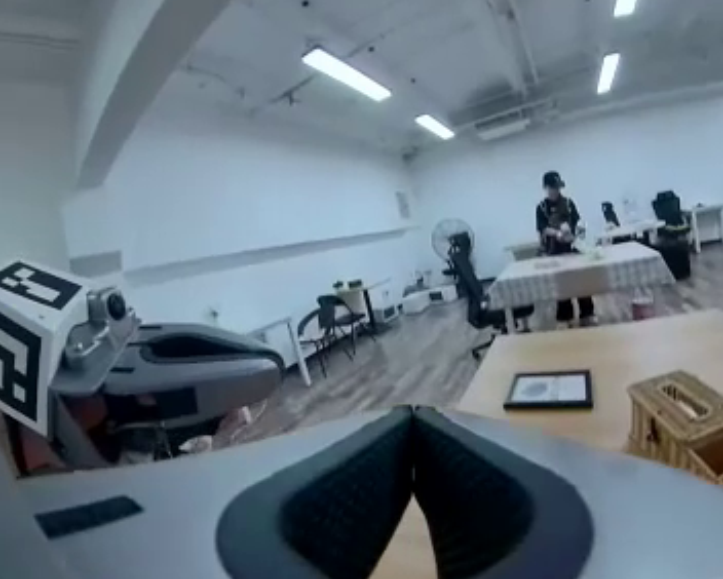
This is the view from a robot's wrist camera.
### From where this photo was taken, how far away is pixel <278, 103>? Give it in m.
I'd estimate 3.815 m.

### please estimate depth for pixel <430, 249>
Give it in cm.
Pixel <430, 249> sits about 698.8 cm away.

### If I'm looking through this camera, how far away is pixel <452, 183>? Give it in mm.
I'd say 6412 mm.

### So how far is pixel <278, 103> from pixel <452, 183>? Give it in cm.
They're about 412.4 cm apart.

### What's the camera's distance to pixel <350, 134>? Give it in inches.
It's about 209.5 in away.

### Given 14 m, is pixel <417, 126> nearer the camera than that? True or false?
True.

